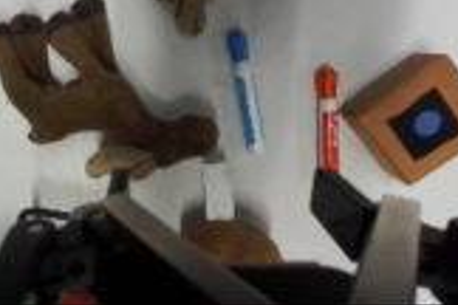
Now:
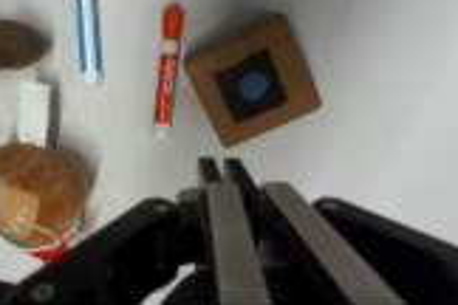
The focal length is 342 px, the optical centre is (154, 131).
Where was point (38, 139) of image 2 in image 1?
[225, 214]
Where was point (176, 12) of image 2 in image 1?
[331, 73]
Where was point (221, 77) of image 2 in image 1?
[395, 122]
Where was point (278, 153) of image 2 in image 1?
[447, 179]
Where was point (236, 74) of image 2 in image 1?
[409, 116]
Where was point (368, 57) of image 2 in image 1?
out of view
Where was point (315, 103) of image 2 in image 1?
out of view
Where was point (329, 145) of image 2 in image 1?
out of view
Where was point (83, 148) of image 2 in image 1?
[252, 213]
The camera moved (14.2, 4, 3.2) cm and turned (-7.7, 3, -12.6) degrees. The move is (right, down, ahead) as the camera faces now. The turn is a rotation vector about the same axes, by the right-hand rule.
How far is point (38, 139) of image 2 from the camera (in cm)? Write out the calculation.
Same point in image 1: (225, 214)
Lens distortion: small
Corrected for the turn = (225, 214) rotated by (7.7, -3, 12.6) degrees = (191, 177)
Shift in x = 191 - 38 = 153 px
Pixels from centre = 191 - 154 = 37 px
Depth = (focal length × move right - pixels from centre × move ahead) / shift = (342 × 14.2 - 37 × 3.2) / 153 = (4856.4 - 118.4) / 153 = 4738 / 153 = 31.0 cm
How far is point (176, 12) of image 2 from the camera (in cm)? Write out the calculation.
Same point in image 1: (331, 73)
Lens distortion: small
Corrected for the turn = (331, 73) rotated by (7.7, -3, 12.6) degrees = (326, 66)
Shift in x = 326 - 176 = 150 px
Pixels from centre = 326 - 154 = 172 px
Depth = (focal length × move right - pixels from centre × move ahead) / shift = (342 × 14.2 - 172 × 3.2) / 150 = (4856.4 - 550.4) / 150 = 4306 / 150 = 28.7 cm
